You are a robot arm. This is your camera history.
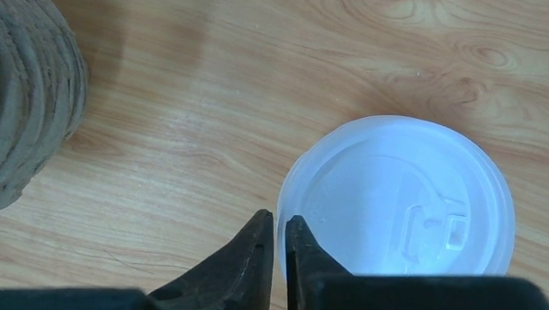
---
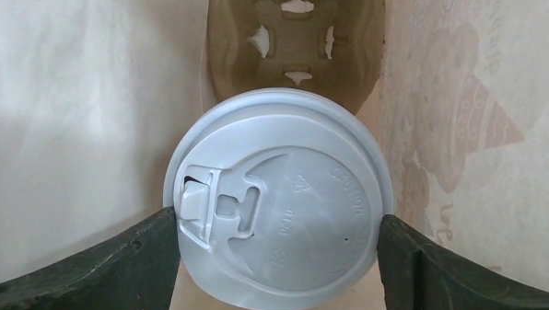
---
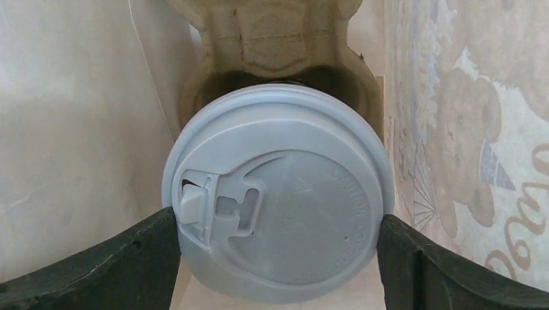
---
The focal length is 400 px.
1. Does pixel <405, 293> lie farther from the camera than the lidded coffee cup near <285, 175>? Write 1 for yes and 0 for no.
0
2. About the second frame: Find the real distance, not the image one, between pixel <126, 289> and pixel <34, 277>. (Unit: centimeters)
Close to 2.2cm.
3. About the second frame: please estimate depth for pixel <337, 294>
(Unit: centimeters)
Maybe 14.5cm.
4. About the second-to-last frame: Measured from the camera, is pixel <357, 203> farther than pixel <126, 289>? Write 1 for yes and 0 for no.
1
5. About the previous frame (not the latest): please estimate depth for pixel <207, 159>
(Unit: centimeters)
I'd say 13.4cm.
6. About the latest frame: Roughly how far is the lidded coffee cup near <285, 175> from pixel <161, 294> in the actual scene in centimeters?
Estimated: 5.6cm.
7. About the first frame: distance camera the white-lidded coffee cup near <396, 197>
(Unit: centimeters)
Depth: 15.4cm.
